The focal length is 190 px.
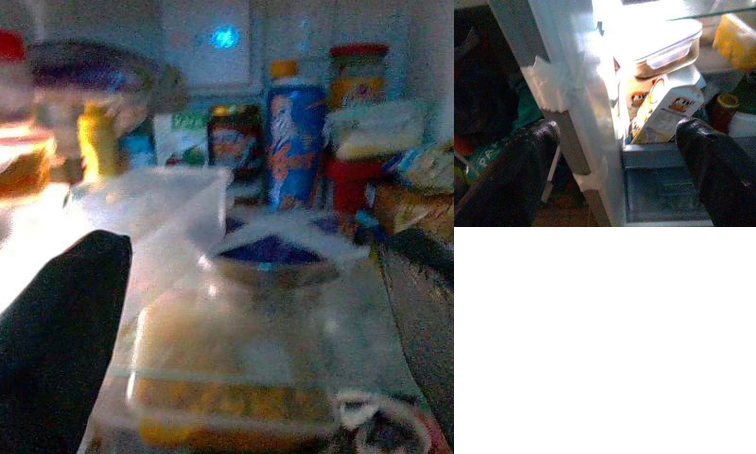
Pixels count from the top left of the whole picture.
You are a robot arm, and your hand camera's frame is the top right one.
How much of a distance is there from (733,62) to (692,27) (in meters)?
0.102

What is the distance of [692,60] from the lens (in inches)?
12.32

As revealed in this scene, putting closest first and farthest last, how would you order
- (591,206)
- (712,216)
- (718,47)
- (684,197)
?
(712,216) → (591,206) → (718,47) → (684,197)

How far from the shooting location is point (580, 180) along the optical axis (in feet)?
0.738

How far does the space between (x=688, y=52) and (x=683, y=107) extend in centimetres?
9.2

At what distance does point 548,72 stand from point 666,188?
402 mm

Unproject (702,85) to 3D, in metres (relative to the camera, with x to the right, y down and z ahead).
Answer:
(0.155, -0.046, 0.307)

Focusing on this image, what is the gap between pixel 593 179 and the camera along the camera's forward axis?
226 mm

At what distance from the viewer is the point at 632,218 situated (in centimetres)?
39.9

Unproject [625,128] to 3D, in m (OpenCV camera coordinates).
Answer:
(0.040, 0.031, 0.420)

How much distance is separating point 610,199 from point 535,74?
22.7cm

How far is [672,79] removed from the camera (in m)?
0.315

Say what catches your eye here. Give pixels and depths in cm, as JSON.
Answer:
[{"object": "white carton", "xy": [669, 110], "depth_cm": 33.4}]

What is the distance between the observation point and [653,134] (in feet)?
1.248

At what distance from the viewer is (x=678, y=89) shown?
30.5 centimetres

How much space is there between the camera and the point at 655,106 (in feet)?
1.107

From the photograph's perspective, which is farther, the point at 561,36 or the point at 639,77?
the point at 639,77

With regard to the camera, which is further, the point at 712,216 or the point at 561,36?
the point at 561,36
